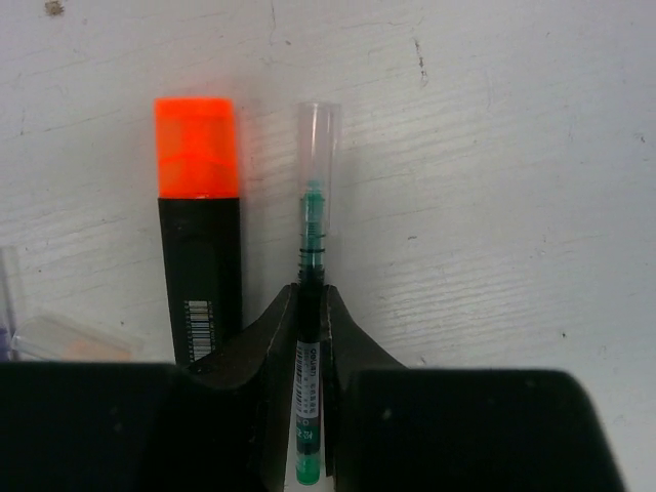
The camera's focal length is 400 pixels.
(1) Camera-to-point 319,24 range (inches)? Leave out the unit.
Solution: 5.4
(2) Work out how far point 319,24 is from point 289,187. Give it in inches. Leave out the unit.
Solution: 2.2
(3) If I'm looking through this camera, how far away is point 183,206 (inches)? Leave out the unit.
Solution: 5.2
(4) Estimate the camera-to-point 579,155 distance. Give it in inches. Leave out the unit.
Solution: 5.5
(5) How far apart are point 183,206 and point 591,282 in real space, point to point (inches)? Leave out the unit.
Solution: 5.8
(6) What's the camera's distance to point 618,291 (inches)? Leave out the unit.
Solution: 5.8
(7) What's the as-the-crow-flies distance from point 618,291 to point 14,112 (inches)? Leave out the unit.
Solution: 9.1
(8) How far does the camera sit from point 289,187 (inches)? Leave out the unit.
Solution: 5.7
